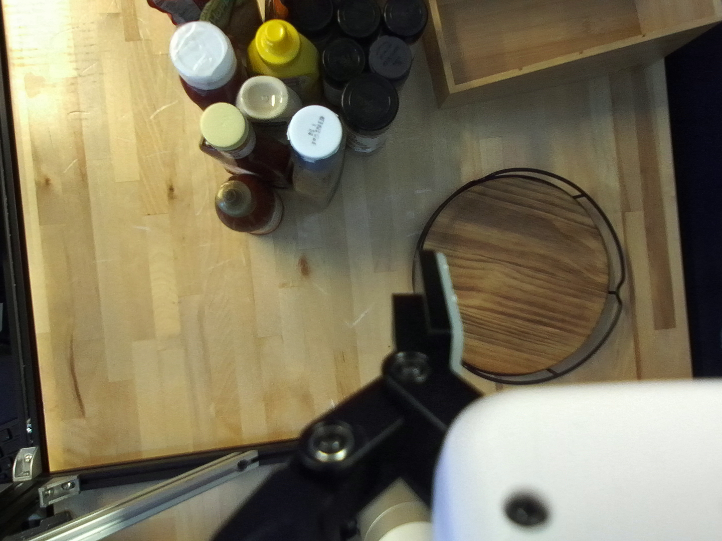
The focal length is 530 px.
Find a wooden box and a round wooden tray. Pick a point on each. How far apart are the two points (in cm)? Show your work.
Wooden box: at (507, 45), depth ~ 62.3 cm
Round wooden tray: at (514, 230), depth ~ 60.7 cm
Gap across the image ~ 21.9 cm
Depth gap = 62.3 - 60.7 = 1.6 cm
Distance = sqrt(gap across the image**2 + depth gap**2) = sqrt(21.9**2 + 1.6**2) = 22.0 cm
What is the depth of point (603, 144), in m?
0.64
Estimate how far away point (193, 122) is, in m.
0.60
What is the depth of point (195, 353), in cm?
60.5
